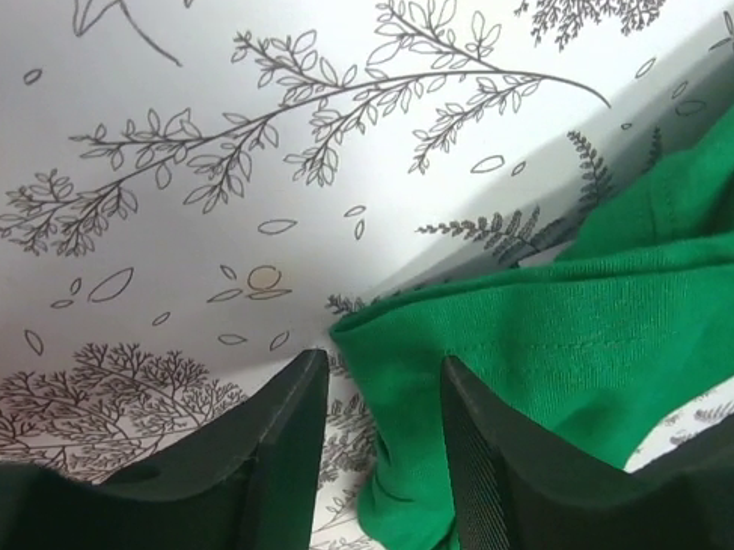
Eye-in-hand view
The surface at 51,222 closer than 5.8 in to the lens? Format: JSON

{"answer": true}

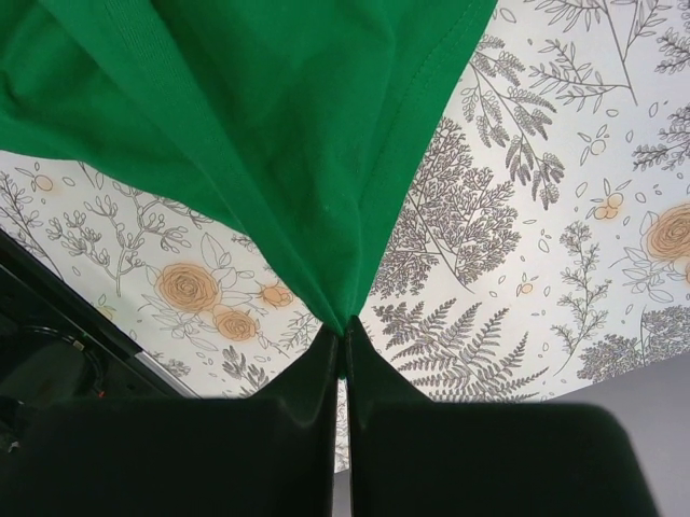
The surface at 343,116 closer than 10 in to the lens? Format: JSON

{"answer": true}

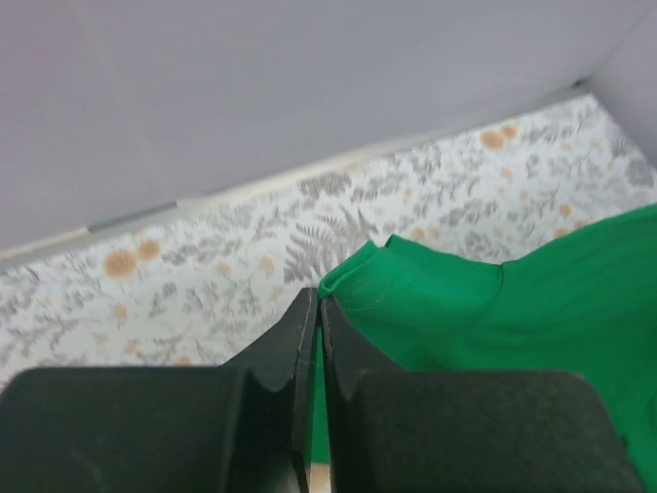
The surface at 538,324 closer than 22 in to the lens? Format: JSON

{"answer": true}

